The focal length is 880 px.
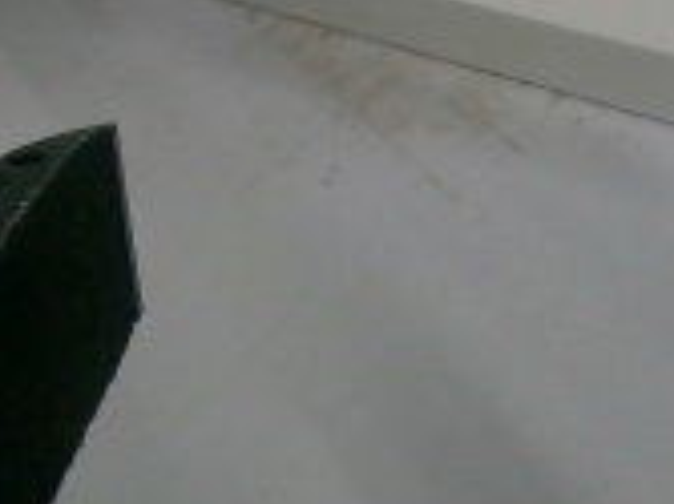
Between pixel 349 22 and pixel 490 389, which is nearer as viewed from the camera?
pixel 490 389

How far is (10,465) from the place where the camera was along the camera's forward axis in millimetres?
83

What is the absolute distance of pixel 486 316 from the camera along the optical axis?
22.2 centimetres

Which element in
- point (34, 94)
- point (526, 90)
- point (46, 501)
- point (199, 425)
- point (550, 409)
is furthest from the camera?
point (34, 94)

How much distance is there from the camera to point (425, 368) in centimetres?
22.0

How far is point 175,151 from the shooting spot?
26.8 cm

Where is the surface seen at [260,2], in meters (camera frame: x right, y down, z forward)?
(-0.024, -0.080, 0.280)

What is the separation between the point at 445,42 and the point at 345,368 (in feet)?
0.321

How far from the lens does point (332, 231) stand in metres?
0.243

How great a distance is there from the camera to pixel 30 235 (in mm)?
88

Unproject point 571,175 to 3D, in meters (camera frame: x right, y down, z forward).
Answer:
(0.064, -0.021, 0.233)

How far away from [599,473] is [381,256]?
0.258ft

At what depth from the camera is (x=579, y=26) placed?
218 mm

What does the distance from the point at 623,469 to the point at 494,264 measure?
6.0 centimetres

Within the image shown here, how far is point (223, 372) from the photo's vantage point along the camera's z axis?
233 mm

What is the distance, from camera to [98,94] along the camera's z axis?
286mm

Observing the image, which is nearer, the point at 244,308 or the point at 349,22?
the point at 244,308

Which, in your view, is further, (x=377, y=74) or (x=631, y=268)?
(x=377, y=74)

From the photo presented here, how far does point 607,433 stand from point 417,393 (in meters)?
0.046

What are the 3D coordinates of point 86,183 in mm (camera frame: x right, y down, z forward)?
(-28, -8, 101)

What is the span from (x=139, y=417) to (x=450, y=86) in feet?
0.414

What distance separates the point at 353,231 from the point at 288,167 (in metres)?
0.030

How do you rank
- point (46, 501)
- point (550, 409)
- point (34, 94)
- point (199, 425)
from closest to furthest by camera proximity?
point (46, 501)
point (550, 409)
point (199, 425)
point (34, 94)
